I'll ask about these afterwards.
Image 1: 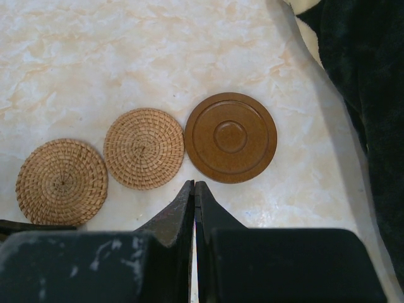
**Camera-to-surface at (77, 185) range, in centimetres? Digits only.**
28.8

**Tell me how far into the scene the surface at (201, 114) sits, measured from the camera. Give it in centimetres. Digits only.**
29.7

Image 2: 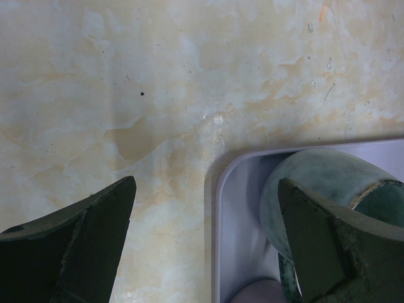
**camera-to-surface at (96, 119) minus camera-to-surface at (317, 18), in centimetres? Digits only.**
-4.6

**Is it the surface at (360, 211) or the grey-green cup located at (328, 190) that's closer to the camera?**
grey-green cup located at (328, 190)

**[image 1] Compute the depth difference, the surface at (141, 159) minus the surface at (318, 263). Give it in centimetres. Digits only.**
26.1

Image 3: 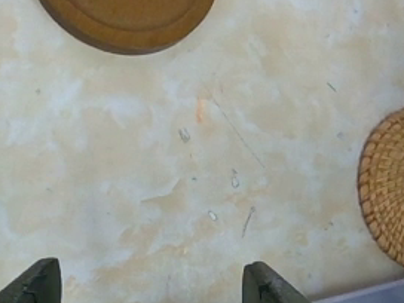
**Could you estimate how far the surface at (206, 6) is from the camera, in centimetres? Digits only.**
33.5

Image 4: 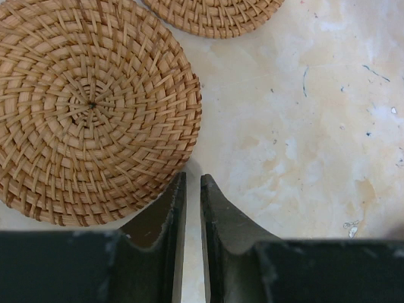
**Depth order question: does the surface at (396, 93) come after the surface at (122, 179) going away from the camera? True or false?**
true

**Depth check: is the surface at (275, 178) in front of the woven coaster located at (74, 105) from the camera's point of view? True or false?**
false

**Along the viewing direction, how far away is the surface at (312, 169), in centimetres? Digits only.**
18.0

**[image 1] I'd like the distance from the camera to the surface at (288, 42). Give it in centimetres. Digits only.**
32.3

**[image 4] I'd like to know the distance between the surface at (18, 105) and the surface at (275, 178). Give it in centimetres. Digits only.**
13.6

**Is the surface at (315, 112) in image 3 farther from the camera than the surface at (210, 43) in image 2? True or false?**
true

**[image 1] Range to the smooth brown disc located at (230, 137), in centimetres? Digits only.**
29.6

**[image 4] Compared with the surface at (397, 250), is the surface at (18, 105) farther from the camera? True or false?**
true

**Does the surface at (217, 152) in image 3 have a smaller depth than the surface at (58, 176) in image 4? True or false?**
false

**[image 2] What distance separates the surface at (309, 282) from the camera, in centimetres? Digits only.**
10.3

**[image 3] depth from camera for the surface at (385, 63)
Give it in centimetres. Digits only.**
39.3

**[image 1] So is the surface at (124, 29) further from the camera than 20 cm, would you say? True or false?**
true

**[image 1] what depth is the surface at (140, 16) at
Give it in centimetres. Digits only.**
32.8

